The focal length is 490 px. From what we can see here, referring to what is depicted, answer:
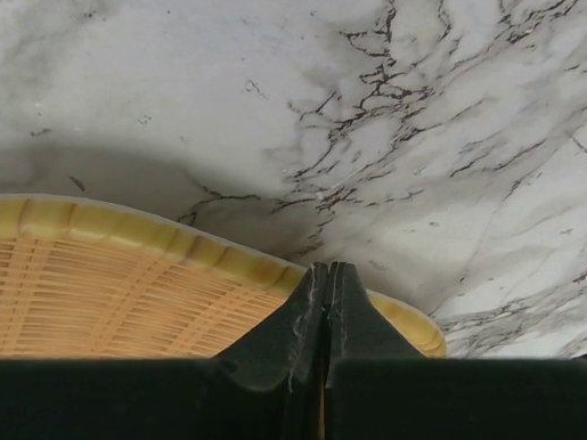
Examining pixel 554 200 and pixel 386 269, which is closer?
pixel 554 200

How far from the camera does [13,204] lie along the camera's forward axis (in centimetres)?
14.0

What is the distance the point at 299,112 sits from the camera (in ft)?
0.439

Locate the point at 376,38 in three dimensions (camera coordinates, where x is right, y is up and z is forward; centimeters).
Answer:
(2.0, 4.4, 11.6)

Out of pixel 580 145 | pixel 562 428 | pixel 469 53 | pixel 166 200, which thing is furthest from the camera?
pixel 166 200

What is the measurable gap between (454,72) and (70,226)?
11.0 centimetres

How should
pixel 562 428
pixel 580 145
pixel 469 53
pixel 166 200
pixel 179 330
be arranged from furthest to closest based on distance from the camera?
pixel 179 330 → pixel 166 200 → pixel 580 145 → pixel 469 53 → pixel 562 428

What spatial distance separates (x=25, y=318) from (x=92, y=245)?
2.23 inches

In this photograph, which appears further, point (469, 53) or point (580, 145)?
point (580, 145)

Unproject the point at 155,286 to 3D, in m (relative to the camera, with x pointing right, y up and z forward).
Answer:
(-0.044, -0.021, 0.167)

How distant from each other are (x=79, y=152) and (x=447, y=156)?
106mm

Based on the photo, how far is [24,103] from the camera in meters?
0.135

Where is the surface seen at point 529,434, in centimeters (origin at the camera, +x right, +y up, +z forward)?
(1.5, -1.4, 3.0)

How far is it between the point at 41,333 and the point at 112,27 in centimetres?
12.2

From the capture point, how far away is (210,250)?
0.148 metres

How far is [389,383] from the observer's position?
0.108 ft

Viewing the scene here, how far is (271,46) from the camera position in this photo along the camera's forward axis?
11.9 centimetres

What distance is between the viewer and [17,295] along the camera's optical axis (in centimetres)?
17.2

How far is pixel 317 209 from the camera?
163 mm

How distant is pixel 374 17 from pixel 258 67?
0.031m

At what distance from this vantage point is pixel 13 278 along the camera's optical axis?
16.4cm

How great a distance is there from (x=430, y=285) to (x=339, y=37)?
11.5cm

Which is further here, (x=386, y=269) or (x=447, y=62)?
(x=386, y=269)
